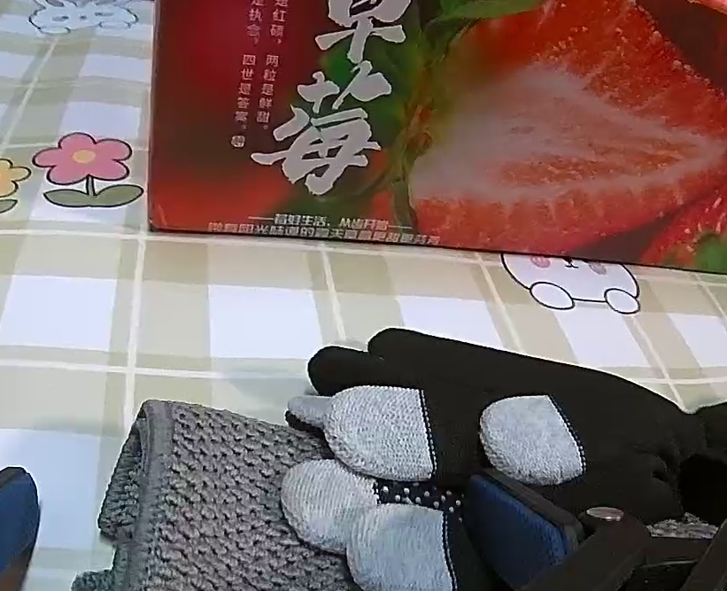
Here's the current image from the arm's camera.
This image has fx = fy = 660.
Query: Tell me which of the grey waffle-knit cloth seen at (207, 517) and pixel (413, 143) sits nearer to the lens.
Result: the grey waffle-knit cloth seen at (207, 517)
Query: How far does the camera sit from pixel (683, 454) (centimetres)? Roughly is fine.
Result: 17 cm
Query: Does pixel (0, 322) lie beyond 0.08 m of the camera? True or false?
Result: true
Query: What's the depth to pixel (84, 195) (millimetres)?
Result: 236 mm
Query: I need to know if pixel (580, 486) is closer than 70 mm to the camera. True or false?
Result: false
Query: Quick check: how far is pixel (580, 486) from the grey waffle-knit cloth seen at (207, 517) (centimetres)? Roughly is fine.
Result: 9 cm
